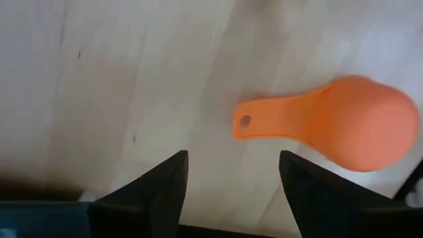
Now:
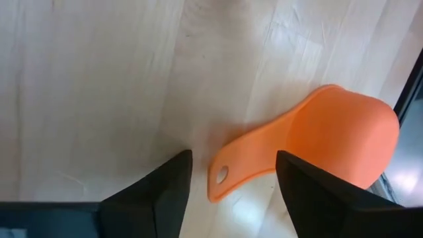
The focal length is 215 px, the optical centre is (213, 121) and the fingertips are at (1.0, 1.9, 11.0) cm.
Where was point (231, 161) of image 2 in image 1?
[254, 115]
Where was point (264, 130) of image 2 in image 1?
[285, 101]
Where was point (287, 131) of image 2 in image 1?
[307, 106]
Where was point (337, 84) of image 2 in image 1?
[367, 76]
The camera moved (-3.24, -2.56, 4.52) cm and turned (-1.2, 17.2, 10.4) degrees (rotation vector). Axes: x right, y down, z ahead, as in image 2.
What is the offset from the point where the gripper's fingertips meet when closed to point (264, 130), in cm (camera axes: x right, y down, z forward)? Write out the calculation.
Same point in image 1: (285, 101)
Lens distortion: small
With the camera's turn undone = (285, 101) rotated by (1.2, -17.2, -10.4) degrees = (213, 91)
Disparity in x = 213 - 264 = -51 px
Pixels from centre = 213 - 213 = 0 px
Depth = (focal length * move right - pixels from centre * move ahead) / disparity = (215 * (-3.24) - 0 * 4.52) / (-51) = (-696.6 - 0) / (-51) = -696.6 / (-51) = 13.7 cm
Right of the camera = (x - centre x) * depth / focal length = (264 - 213) * 13.7 / 215 = 3.2 cm
Down from the camera = (y - centre y) * depth / focal length = (130 - 121) * 13.7 / 215 = 0.6 cm
From the fingertips = (right, down, depth) - fingertips = (3.2, 0.6, 13.7) - (1.0, 1.9, 11.0) = (2.2, -1.3, 2.7) cm
Between the fingers? no
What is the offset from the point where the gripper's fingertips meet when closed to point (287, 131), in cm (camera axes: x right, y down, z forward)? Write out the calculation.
Same point in image 1: (307, 106)
Lens distortion: small
With the camera's turn undone = (307, 106) rotated by (1.2, -17.2, -10.4) degrees = (233, 93)
Disparity in x = 233 - 287 = -54 px
Pixels from centre = 233 - 213 = 20 px
Depth = (focal length * move right - pixels from centre * move ahead) / disparity = (215 * (-3.24) - 20 * 4.52) / (-54) = (-696.6 - 90.4) / (-54) = -787 / (-54) = 14.6 cm
Right of the camera = (x - centre x) * depth / focal length = (287 - 213) * 14.6 / 215 = 5.0 cm
Down from the camera = (y - centre y) * depth / focal length = (131 - 121) * 14.6 / 215 = 0.7 cm
From the fingertips = (right, down, depth) - fingertips = (5.0, 0.7, 14.6) - (1.0, 1.9, 11.0) = (4.0, -1.2, 3.6) cm
Between the fingers? no
